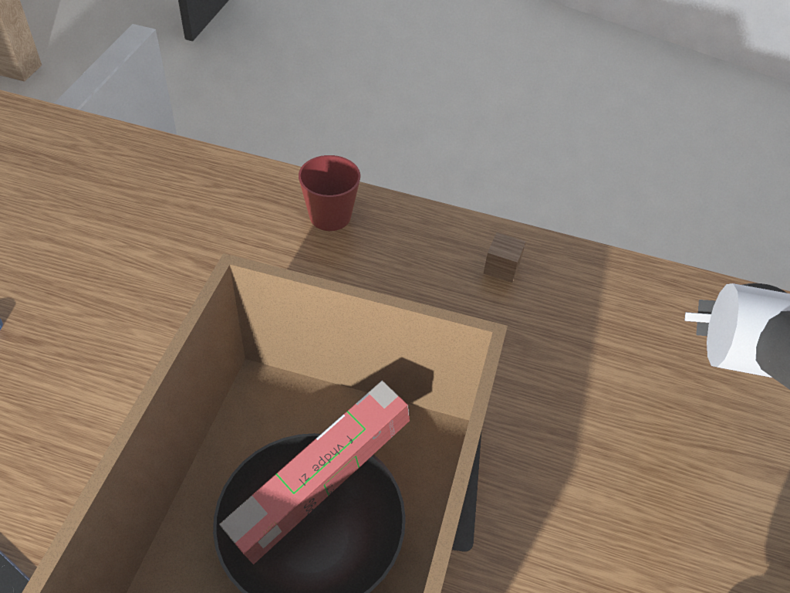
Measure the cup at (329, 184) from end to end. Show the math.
Real size ≈ 10.1 cm
Opposite edges: (329, 155), (329, 230)
Size in the image = 230 - 155 = 75 px
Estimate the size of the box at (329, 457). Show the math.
Real size ≈ 20.6 cm
Opposite edges: (236, 544), (397, 396)
Size in the image = √((397 - 236)² + (544 - 396)²) = 219 px
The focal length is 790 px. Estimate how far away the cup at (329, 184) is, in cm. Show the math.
Depth = focal length · real size / size in the image = 790 · 10.1 / 75 = 106.4 cm
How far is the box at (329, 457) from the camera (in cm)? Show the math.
Depth = focal length · real size / size in the image = 790 · 20.6 / 219 = 74.3 cm
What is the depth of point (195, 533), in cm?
79.8
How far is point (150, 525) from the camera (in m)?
0.77
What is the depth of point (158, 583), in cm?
76.5
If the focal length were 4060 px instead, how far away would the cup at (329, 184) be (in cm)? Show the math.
Depth = focal length · real size / size in the image = 4060 · 10.1 / 75 = 546.7 cm
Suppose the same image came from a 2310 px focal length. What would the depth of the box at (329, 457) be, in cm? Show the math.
Depth = focal length · real size / size in the image = 2310 · 20.6 / 219 = 217.3 cm
